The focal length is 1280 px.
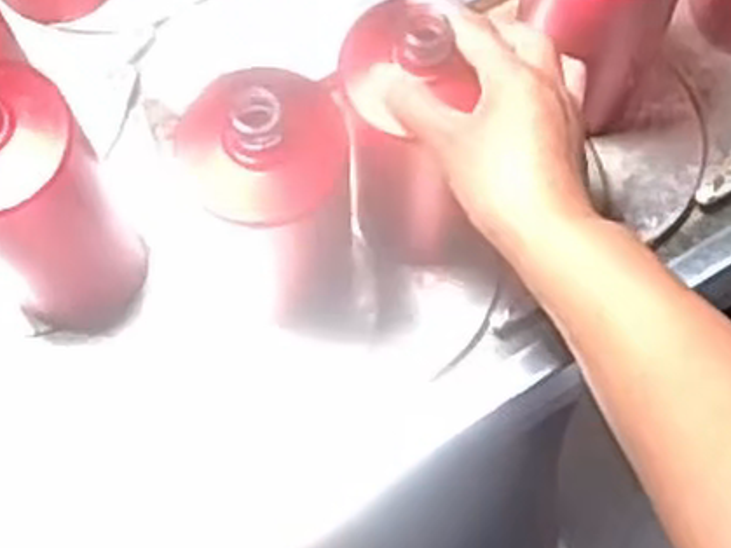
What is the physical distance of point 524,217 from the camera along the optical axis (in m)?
0.545

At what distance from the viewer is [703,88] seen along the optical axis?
0.797m

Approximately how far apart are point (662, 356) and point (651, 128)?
35.4 cm

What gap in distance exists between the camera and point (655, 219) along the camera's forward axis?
2.504 feet

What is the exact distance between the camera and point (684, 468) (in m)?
0.454

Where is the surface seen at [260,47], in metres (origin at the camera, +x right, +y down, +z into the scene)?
(-0.067, -0.145, 0.821)

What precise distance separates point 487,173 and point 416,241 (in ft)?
0.624

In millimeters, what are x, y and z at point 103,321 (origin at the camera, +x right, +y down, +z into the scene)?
(-153, 28, 766)

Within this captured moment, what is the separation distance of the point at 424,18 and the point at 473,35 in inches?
1.00

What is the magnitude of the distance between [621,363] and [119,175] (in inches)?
16.21

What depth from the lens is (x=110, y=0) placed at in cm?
83.1

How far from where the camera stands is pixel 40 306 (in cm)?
74.0

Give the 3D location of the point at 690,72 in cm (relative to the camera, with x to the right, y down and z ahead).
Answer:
(20.8, -12.9, 80.5)

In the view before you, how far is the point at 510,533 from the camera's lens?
1337 mm

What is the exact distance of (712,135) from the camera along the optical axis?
78.6cm

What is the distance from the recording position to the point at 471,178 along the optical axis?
569 mm
